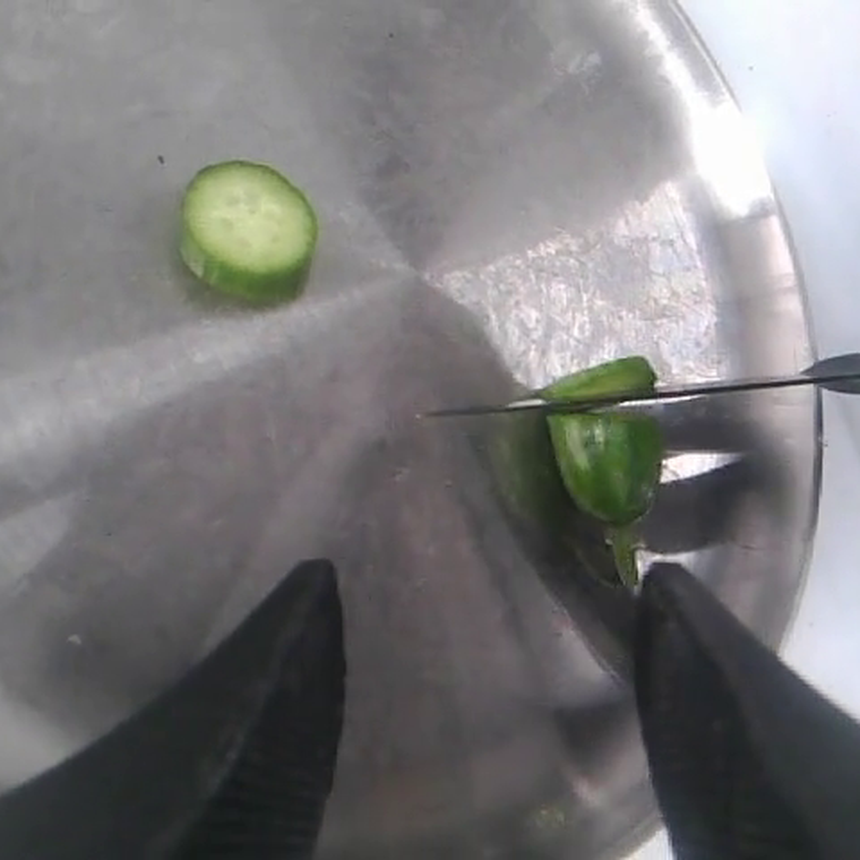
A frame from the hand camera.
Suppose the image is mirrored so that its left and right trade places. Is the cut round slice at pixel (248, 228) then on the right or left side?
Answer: Right
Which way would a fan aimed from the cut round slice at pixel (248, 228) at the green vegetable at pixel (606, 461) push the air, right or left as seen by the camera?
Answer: Right
